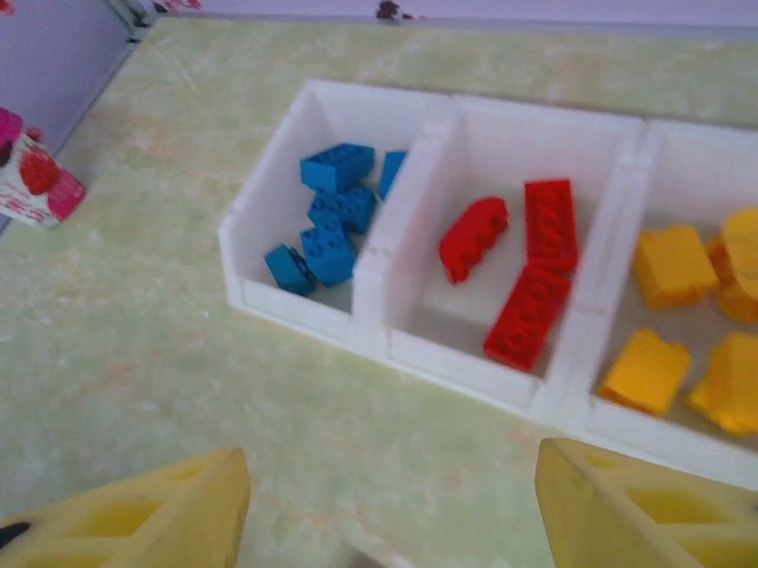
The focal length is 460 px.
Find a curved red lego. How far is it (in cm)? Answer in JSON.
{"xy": [482, 221], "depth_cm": 31.6}
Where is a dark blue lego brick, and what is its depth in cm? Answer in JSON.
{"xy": [329, 249], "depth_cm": 33.3}
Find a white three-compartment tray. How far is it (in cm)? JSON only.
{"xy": [643, 174], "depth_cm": 25.3}
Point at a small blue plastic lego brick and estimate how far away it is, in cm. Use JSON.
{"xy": [335, 168], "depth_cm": 34.4}
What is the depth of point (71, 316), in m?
0.43
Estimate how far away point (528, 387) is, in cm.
25.8
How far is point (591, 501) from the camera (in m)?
0.07
